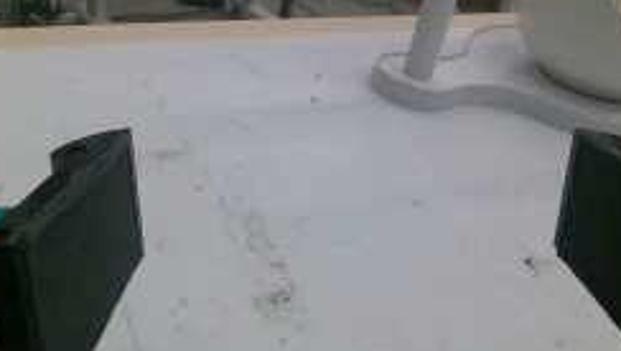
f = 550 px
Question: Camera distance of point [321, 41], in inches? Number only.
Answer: 16.5

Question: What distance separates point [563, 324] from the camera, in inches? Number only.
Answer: 8.9

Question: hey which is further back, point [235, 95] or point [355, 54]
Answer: point [355, 54]

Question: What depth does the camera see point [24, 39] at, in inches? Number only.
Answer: 13.4

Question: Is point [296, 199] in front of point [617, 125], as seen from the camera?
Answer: Yes

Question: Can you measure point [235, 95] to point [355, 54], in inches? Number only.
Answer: 4.7

